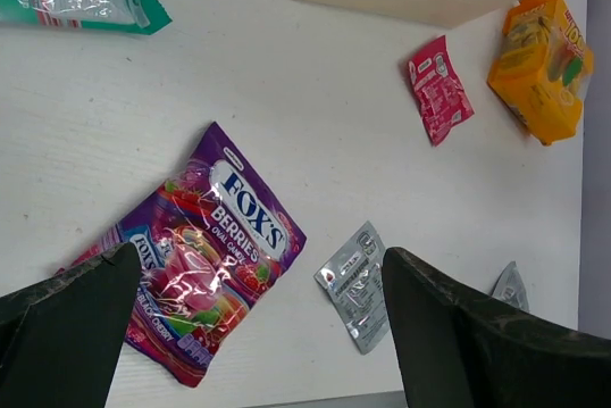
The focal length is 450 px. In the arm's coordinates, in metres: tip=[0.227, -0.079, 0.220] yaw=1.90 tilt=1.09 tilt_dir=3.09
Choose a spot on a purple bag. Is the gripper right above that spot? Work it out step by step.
Purple bag: at (216, 240)
Going straight down, the gripper lands at: (100, 247)
Error right in the image ≈ 0.073 m
Error up in the image ≈ 0.007 m
Image right, in the arm's axes = (cos(yaw), sin(yaw)) = (cos(1.90), sin(1.90)) = (-0.323, 0.946)
Image up, in the arm's axes = (-sin(yaw), cos(yaw)) = (-0.946, -0.323)
Move = error right × image right + error up × image up = 0.073 × (-0.323, 0.946) + 0.007 × (-0.946, -0.323) = (-0.030, 0.067) m
Target = tip + move = (0.227, -0.079) + (-0.030, 0.067) = (0.197, -0.012) m
Length of the move = √((-0.030)² + 0.067²) = 0.073 m
Lined up (within 0.02 m)? 0.073 ≥ 0.02, so no
